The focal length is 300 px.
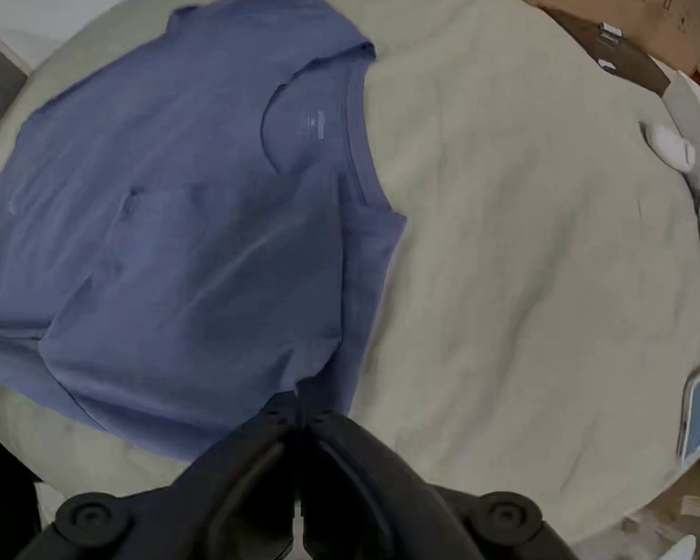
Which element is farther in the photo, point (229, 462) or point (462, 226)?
point (462, 226)

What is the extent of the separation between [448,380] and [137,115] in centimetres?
34.2

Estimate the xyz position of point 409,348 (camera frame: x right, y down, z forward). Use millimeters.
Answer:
(33, 37, 159)

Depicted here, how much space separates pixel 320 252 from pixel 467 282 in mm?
89

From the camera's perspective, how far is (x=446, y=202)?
0.596 ft

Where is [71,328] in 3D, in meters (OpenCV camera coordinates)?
(-0.217, 0.042, 0.163)

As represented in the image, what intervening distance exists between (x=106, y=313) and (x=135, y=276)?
0.126 ft

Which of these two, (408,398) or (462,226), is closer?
(408,398)

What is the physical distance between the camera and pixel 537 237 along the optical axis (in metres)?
0.173

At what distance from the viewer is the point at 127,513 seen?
38 millimetres

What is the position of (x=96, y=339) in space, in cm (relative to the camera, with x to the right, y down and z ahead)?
(-18.4, 4.6, 16.2)

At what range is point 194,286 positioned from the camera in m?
0.175

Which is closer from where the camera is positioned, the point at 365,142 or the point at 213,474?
the point at 213,474

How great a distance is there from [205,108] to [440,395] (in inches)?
11.10

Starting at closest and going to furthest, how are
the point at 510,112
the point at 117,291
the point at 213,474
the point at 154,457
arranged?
1. the point at 213,474
2. the point at 154,457
3. the point at 117,291
4. the point at 510,112

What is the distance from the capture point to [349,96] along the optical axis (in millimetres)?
209

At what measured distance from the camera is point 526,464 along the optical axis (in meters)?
0.138

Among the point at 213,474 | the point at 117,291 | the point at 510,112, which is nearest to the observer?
the point at 213,474

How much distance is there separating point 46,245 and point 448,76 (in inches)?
15.89

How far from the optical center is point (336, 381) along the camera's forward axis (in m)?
0.157

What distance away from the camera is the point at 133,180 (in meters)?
0.191

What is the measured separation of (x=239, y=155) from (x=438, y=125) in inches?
5.96

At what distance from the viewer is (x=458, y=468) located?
14.1 centimetres
